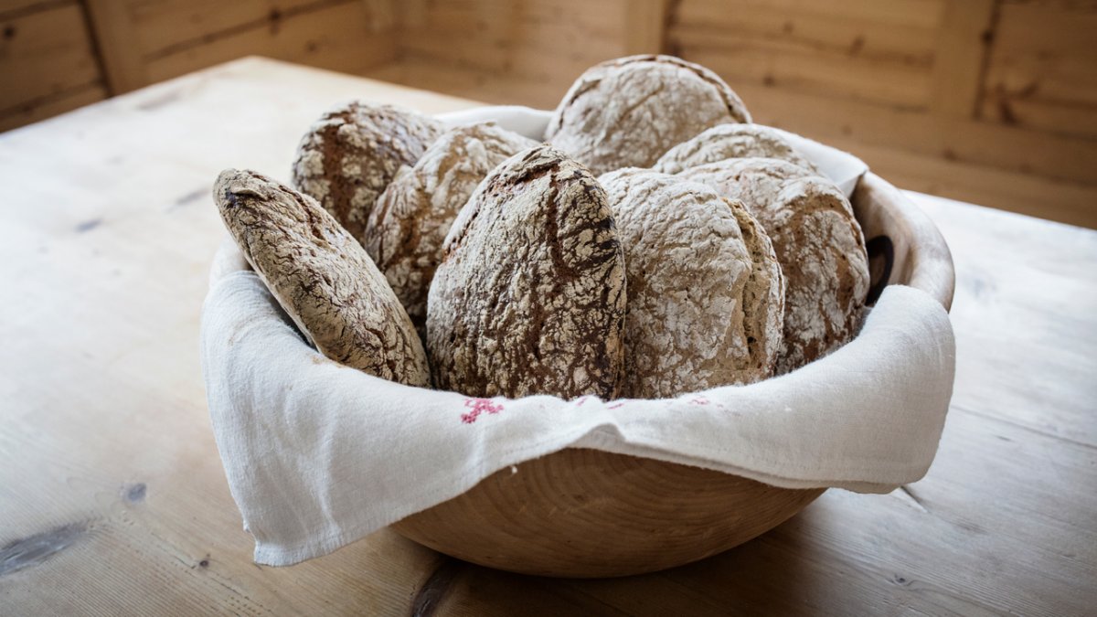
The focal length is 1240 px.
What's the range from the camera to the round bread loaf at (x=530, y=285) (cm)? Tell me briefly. I'd estimate 68.8 cm.
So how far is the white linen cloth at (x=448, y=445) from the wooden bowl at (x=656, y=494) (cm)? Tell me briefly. It comes to 10.7 cm.
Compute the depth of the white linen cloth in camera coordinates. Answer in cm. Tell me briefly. I'd estimate 61.0 cm.
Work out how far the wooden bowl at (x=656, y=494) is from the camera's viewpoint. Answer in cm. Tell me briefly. Depth: 61.9 cm.
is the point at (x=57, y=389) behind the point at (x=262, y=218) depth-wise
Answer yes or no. Yes
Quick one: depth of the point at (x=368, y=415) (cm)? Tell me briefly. Maybe 62.3 cm.
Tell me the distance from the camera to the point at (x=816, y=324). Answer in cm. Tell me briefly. Its depth is about 76.4 cm.
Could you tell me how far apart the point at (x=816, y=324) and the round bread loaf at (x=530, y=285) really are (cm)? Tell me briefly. Close to 19.2 cm.
